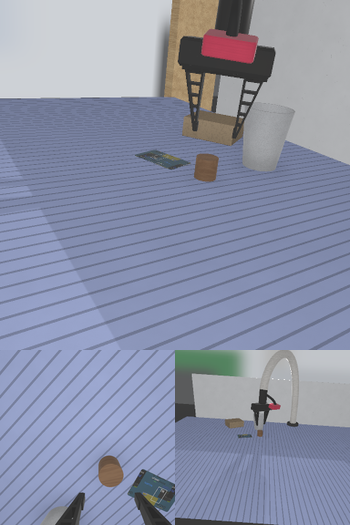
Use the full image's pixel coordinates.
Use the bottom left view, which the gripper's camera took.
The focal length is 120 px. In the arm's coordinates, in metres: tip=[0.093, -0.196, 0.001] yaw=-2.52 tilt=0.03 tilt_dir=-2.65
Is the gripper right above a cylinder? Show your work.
Cylinder: at (110, 472)
Spot straight below the gripper: (107, 478)
Gap right in the image ≈ 0.003 m
Gap up in the image ≈ 0.010 m
Image right, in the arm's axes = (cos(yaw), sin(yaw)) = (cos(-2.52), sin(-2.52)) = (-0.813, -0.582)
Image up, in the arm's axes = (-sin(yaw), cos(yaw)) = (0.582, -0.813)
Move = gap right × image right + gap up × image up = 0.003 × (-0.813, -0.582) + 0.010 × (0.582, -0.813) = (0.003, -0.010) m
Goal = tip + move = (0.093, -0.196) + (0.003, -0.010) = (0.096, -0.206) m
Length of the move = √(0.003² + (-0.010)²) = 0.010 m
Lined up (within 0.02 m)? 0.010 < 0.02, so yes
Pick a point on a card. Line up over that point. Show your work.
Card: at (156, 490)
Spot straight below the gripper: (107, 478)
Gap right in the image ≈ 0.089 m
Gap up in the image ≈ -0.041 m
Image right, in the arm's axes = (cos(yaw), sin(yaw)) = (cos(-2.52), sin(-2.52)) = (-0.813, -0.582)
Image up, in the arm's axes = (-sin(yaw), cos(yaw)) = (0.582, -0.813)
Move = gap right × image right + gap up × image up = 0.089 × (-0.813, -0.582) + (-0.041) × (0.582, -0.813) = (-0.096, -0.018) m
Goal = tip + move = (0.093, -0.196) + (-0.096, -0.018) = (-0.003, -0.214) m
Length of the move = √((-0.096)² + (-0.018)²) = 0.098 m
Lined up before the move (within 0.02 m)? 0.098 ≥ 0.02, so no
